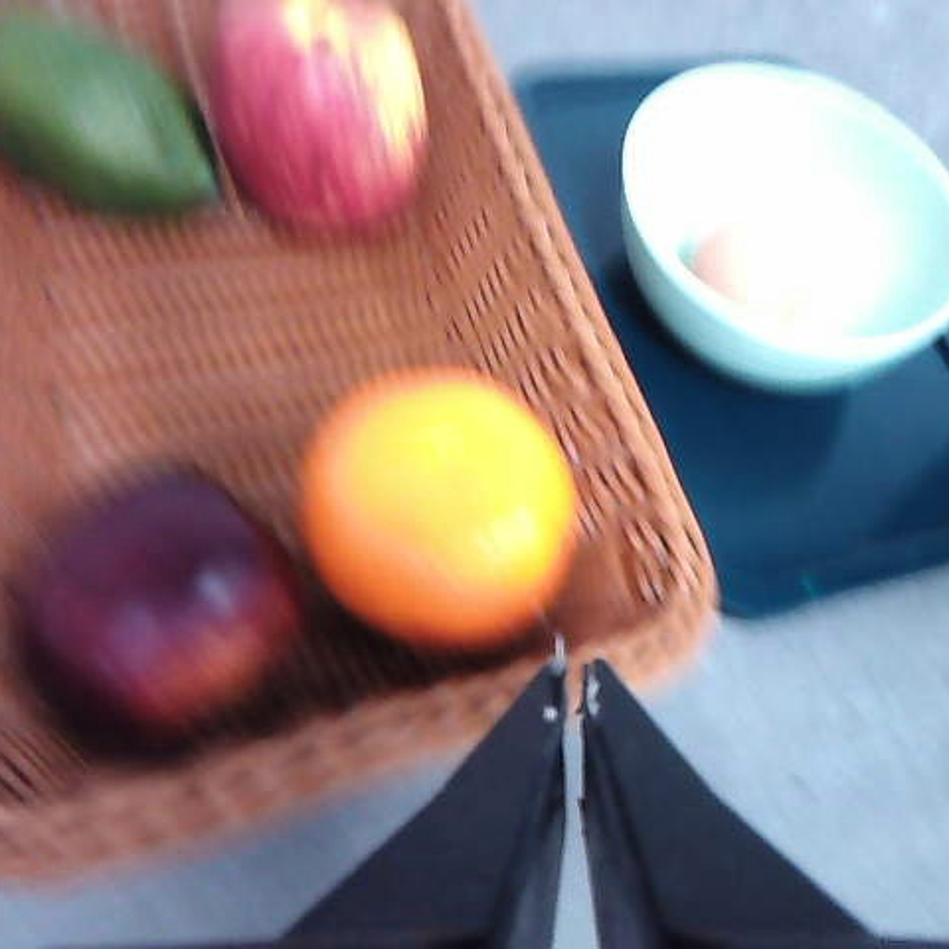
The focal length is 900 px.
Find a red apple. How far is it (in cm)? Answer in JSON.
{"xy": [317, 99], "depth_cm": 28.3}
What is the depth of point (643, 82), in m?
0.442
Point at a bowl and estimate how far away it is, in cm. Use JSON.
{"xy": [776, 147], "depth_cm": 39.5}
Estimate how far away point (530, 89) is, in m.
0.416
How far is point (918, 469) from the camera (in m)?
0.363
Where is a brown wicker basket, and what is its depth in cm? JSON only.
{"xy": [103, 346], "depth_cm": 29.7}
